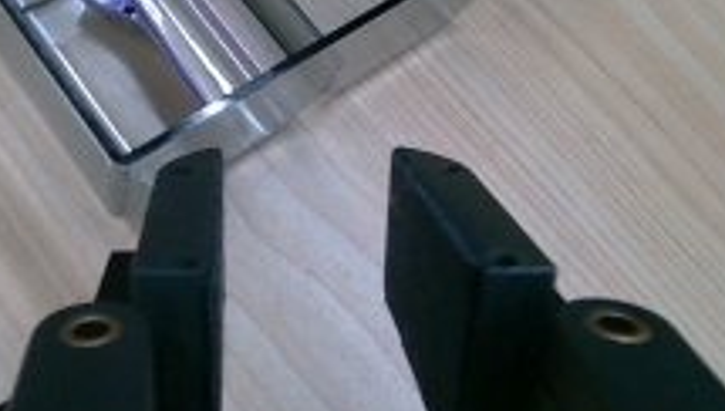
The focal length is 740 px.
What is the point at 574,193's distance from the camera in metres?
0.21

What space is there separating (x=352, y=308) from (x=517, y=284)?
4.12 inches

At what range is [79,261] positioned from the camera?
6.20 inches

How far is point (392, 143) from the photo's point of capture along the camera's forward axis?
0.642ft

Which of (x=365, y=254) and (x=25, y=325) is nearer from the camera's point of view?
(x=25, y=325)

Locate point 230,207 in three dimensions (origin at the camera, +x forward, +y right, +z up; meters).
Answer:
(0.174, -0.032, 0.000)

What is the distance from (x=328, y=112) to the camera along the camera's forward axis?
19.2cm

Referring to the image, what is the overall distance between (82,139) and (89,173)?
0.02 m

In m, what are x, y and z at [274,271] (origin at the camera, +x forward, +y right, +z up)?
(0.173, -0.021, -0.015)

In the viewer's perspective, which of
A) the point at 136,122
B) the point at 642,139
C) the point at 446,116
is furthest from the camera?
the point at 642,139

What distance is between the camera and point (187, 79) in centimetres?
17.8

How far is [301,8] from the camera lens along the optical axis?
19.8cm

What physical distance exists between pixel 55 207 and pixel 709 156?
185 mm

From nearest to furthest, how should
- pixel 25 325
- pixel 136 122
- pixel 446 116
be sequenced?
pixel 25 325
pixel 136 122
pixel 446 116

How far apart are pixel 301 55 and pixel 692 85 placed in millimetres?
148

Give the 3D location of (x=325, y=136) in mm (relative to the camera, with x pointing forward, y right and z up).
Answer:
(189, -10, 18)

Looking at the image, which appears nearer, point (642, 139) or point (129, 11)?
point (129, 11)

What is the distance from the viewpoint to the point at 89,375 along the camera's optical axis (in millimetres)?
60

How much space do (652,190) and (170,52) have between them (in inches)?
5.47

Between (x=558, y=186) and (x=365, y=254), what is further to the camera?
(x=558, y=186)

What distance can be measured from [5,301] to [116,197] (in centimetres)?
3.4

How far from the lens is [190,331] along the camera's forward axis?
72mm

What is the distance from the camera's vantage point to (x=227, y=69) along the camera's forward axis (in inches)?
7.22
